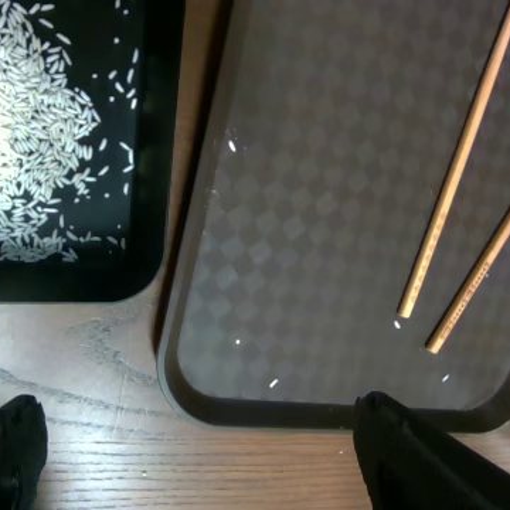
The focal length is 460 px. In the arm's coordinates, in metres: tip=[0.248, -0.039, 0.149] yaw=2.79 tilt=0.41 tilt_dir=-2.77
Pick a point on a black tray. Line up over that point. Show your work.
Black tray: pixel (112, 274)
Spot straight below the gripper: (105, 273)
Gap right in the picture ≈ 0.004 m
Gap up in the picture ≈ -0.002 m
Picture right, in the arm's axes = (cos(yaw), sin(yaw)) = (cos(2.79), sin(2.79)) = (-0.939, 0.344)
Picture up, in the arm's axes = (-sin(yaw), cos(yaw)) = (-0.344, -0.939)
Move = gap right × picture right + gap up × picture up = 0.004 × (-0.939, 0.344) + (-0.002) × (-0.344, -0.939) = (-0.003, 0.003) m
Target = tip + move = (0.248, -0.039) + (-0.003, 0.003) = (0.245, -0.036) m
Distance to move = √((-0.003)² + 0.003²) = 0.004 m
Lined up to begin with (within 0.02 m)? 0.004 < 0.02, so yes
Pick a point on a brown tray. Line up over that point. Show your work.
Brown tray: pixel (349, 80)
Spot straight below the gripper: (105, 273)
Gap right in the picture ≈ 0.140 m
Gap up in the picture ≈ 0.101 m
Picture right, in the arm's axes = (cos(yaw), sin(yaw)) = (cos(2.79), sin(2.79)) = (-0.939, 0.344)
Picture up, in the arm's axes = (-sin(yaw), cos(yaw)) = (-0.344, -0.939)
Move = gap right × picture right + gap up × picture up = 0.140 × (-0.939, 0.344) + 0.101 × (-0.344, -0.939) = (-0.166, -0.047) m
Target = tip + move = (0.248, -0.039) + (-0.166, -0.047) = (0.082, -0.086) m
Distance to move = √((-0.166)² + (-0.047)²) = 0.173 m
Lined up to begin with (within 0.02 m)? 0.173 ≥ 0.02, so no
